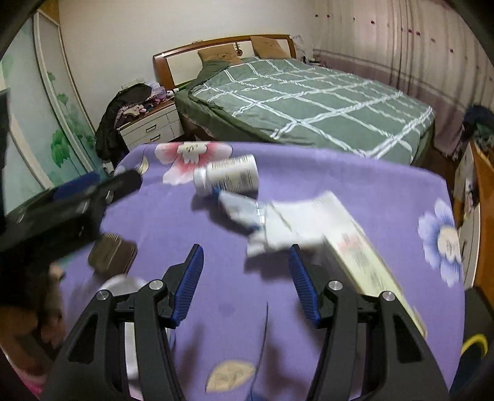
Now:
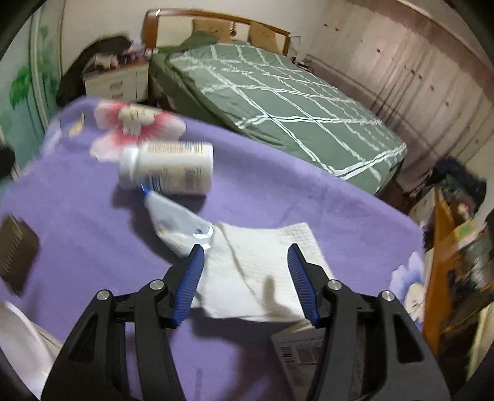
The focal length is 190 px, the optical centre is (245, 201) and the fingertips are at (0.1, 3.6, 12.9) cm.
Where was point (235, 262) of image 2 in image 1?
[284, 223]
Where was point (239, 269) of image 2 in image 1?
[287, 227]
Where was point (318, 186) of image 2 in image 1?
[336, 165]
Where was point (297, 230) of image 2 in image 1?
[326, 197]
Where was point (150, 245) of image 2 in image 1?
[225, 226]
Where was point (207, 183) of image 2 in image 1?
[256, 179]
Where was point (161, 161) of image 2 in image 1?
[222, 172]
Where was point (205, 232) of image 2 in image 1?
[261, 208]
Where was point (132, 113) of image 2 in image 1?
[188, 147]
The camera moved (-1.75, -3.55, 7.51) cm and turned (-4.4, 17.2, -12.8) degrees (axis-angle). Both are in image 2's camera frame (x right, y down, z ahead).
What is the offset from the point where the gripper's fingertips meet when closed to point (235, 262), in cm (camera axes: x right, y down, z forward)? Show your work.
Same point in image 1: (284, 223)
Lens distortion: small
Corrected for the turn = (284, 223) rotated by (4.4, -17.2, 12.8) degrees = (223, 210)
Parallax in y = 210 − 262 = -52 px
Pixels from centre = 210 − 201 = 9 px
Depth = (focal length × move down − pixels from centre × move ahead) / parallax = (190 × (-3.55) − 9 × 7.51) / (-52) = (-674.5 − 67.59) / (-52) = -742.09 / (-52) = 14.3 cm
Right of the camera = (x − centre x) × depth / focal length = (235 − 245) × 14.3 / 190 = -0.8 cm
Down from the camera = (y − centre y) × depth / focal length = (262 − 201) × 14.3 / 190 = 4.6 cm
From the fingertips = (right, down, depth) − fingertips = (-0.8, 4.6, 14.3) − (0.1, 3.6, 12.9) = (-0.9, 1.0, 1.4) cm
Would the fingertips close on that exact spot? maybe
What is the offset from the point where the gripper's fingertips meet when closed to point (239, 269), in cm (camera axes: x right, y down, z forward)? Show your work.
Same point in image 1: (287, 227)
Lens distortion: small
Corrected for the turn = (287, 227) rotated by (4.4, -17.2, 12.8) degrees = (225, 214)
Parallax in y = 214 − 269 = -55 px
Pixels from centre = 214 − 201 = 13 px
Depth = (focal length × move down − pixels from centre × move ahead) / parallax = (190 × (-3.55) − 13 × 7.51) / (-55) = (-674.5 − 97.63) / (-55) = -772.13 / (-55) = 14.0 cm
Right of the camera ≈ -0.5 cm
Down from the camera ≈ 5.2 cm
From the fingertips = (right, down, depth) − fingertips = (-0.5, 5.2, 14.0) − (0.1, 3.6, 12.9) = (-0.6, 1.6, 1.1) cm
Would the fingertips close on that exact spot? maybe
